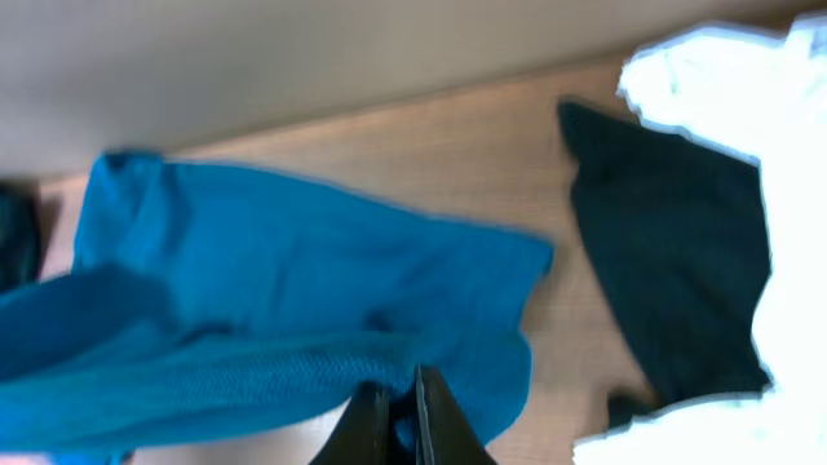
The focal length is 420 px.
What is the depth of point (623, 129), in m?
0.346
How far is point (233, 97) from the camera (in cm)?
41.9
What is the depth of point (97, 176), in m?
0.534
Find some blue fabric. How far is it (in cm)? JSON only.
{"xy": [262, 291], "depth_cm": 44.0}
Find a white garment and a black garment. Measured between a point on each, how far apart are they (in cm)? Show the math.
White garment: at (725, 85), depth ≈ 32.9 cm
Black garment: at (664, 195), depth ≈ 32.4 cm
Gap across the image ≈ 10.2 cm
Depth gap = 32.9 − 32.4 = 0.5 cm
Straight-line distance = √(gap across the image² + depth gap²) = √(10.2² + 0.5²) = 10.2 cm
